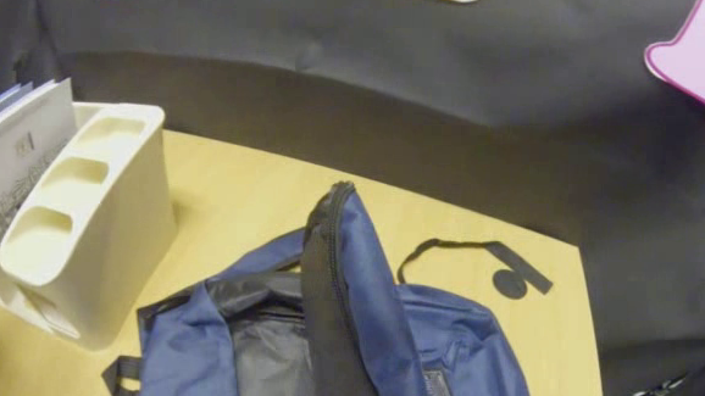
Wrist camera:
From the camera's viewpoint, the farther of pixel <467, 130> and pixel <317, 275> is pixel <467, 130>.
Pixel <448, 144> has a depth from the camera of 57.1 cm.
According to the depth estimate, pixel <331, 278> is 16.3 cm from the camera.
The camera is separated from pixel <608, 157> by 48.2 cm.
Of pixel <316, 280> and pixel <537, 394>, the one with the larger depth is pixel <537, 394>.
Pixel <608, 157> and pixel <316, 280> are 49.1 cm apart.
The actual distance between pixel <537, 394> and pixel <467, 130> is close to 40.3 cm.
